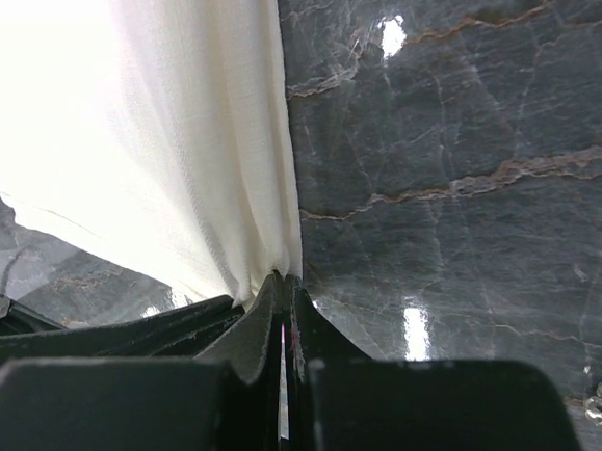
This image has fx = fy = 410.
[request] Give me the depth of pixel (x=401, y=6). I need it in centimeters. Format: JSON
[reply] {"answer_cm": 9.4}
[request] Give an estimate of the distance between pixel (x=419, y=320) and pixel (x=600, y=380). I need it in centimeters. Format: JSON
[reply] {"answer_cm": 4.8}
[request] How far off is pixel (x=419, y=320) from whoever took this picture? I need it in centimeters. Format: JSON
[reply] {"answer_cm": 13.2}
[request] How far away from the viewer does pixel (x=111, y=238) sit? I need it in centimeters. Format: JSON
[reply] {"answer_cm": 22.2}
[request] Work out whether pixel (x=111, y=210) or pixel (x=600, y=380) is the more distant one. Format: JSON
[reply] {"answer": "pixel (x=111, y=210)"}
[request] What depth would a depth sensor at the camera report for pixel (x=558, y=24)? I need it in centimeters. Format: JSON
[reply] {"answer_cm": 8.1}
